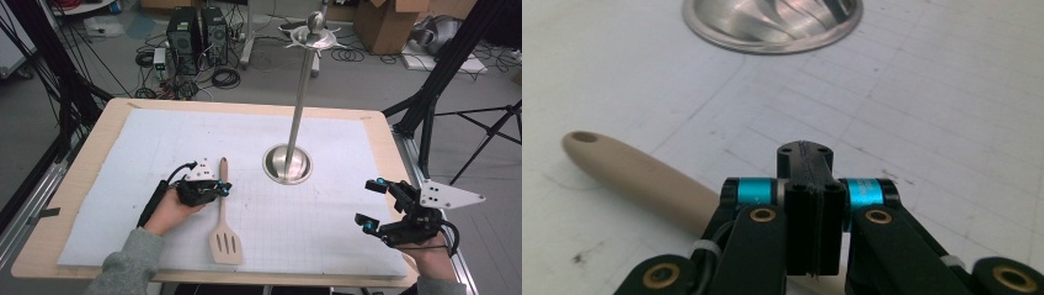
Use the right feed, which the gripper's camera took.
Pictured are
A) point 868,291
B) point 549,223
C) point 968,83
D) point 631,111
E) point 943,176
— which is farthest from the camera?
point 968,83

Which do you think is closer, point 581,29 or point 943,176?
point 943,176

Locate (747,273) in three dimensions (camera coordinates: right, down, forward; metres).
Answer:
(-0.006, 0.020, 0.046)

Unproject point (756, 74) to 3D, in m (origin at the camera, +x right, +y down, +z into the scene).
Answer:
(-0.018, -0.049, 0.199)

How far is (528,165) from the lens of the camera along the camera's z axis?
151mm

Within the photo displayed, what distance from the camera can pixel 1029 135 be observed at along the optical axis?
0.17 meters

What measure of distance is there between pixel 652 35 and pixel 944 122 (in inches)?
8.30

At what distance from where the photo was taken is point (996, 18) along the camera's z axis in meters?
0.25

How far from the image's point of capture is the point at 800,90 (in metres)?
0.19

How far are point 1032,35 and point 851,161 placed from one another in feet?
0.63

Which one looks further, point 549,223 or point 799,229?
point 549,223

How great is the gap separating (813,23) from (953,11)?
0.395 feet

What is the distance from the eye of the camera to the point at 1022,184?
0.15m

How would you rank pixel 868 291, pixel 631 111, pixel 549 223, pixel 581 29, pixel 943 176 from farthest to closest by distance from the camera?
1. pixel 581 29
2. pixel 631 111
3. pixel 943 176
4. pixel 549 223
5. pixel 868 291

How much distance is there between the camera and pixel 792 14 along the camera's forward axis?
0.24 meters

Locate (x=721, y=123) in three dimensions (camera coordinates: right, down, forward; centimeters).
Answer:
(-3.5, -1.3, 17.1)

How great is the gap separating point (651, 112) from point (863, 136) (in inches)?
4.88

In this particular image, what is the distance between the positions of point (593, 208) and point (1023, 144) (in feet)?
0.74

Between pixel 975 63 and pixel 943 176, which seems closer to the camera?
pixel 943 176

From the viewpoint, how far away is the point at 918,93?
191 millimetres

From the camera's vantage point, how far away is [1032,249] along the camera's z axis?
13.1cm

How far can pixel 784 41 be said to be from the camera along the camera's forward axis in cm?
21.7

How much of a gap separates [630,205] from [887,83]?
166 mm
